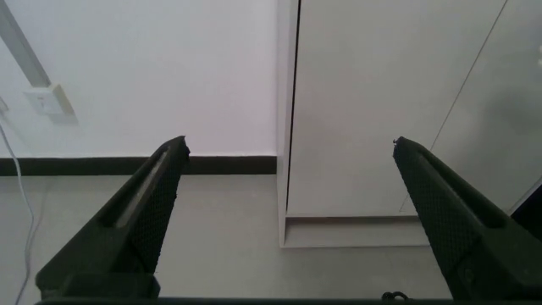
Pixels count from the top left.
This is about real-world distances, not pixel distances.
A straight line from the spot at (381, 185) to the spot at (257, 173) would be 32.5 centimetres long.
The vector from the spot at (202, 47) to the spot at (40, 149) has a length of 46.8 centimetres.
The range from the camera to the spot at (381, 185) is 42.3 centimetres.
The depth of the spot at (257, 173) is 68.0 centimetres.
